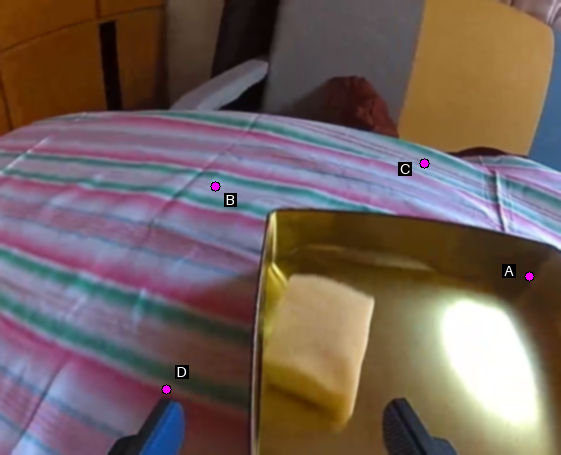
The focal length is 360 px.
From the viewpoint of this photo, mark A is 280 mm away.
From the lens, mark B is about 372 mm away.
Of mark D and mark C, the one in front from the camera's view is mark D.
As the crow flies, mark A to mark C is 219 mm.
